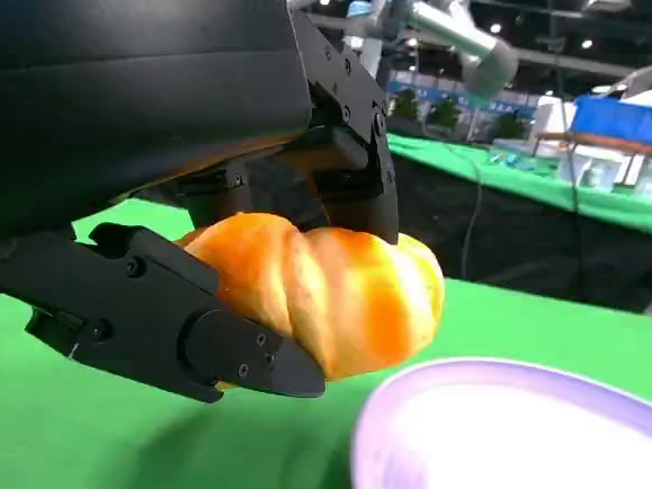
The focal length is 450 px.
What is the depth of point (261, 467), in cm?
18.3
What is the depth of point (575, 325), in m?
0.396
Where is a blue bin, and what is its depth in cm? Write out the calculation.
Position in the image: (610, 117)
Opposite edges: (622, 138), (628, 104)
Apparent size = sqrt((628 - 622)^2 + (138 - 104)^2) = 35 px
True size: about 6.7 cm
Depth = focal length * true size / apparent size = 450 * 6.7 / 35 = 86.1 cm
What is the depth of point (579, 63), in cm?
497.2
